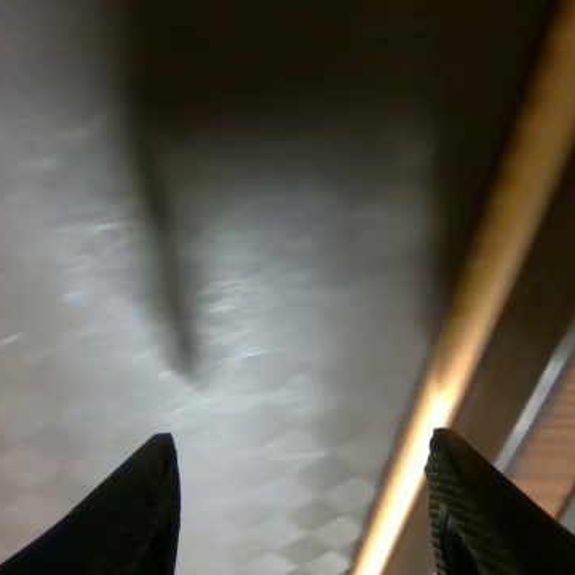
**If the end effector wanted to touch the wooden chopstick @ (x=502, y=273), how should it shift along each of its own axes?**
1.5 in to the right / 1.2 in up / 0.9 in forward

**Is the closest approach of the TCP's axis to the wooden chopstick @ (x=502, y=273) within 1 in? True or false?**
False

